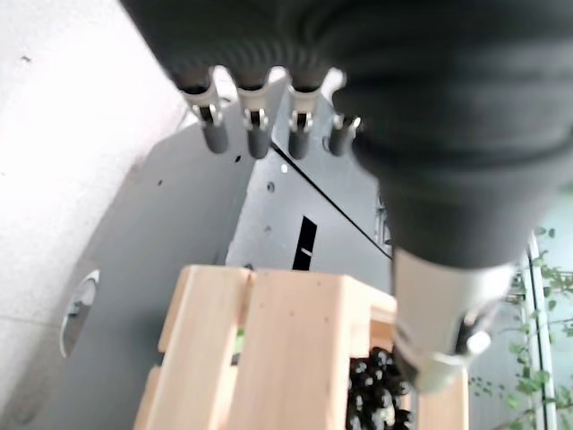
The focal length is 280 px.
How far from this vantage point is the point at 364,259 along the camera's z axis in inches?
17.73

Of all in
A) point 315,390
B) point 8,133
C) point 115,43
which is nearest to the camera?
point 315,390

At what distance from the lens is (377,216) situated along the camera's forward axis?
51.5 centimetres

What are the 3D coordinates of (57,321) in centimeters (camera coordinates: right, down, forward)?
(-38.9, 14.9, 46.5)

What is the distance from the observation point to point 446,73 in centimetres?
4.5

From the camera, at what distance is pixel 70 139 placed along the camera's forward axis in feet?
1.64

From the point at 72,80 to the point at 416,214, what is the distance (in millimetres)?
672

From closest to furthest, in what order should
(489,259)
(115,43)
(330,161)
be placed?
(489,259) → (330,161) → (115,43)

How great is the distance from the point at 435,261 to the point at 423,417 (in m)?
0.38

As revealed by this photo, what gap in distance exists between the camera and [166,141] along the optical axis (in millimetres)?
508

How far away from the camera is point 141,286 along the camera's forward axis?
0.30 meters

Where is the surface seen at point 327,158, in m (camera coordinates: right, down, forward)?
(0.049, -0.103, 0.393)

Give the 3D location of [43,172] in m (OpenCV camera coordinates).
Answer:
(-0.414, -0.098, 0.466)

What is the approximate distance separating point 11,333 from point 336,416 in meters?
0.55

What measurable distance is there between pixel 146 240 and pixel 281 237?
0.18 metres

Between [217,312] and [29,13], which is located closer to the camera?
[217,312]

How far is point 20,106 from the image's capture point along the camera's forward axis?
1.460 ft

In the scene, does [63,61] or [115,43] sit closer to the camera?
[63,61]

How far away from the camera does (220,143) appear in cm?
15.4

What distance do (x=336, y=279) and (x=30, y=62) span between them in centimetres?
63.8

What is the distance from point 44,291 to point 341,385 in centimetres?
54.8

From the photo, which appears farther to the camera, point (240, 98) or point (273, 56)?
point (240, 98)

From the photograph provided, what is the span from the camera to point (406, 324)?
0.09 m
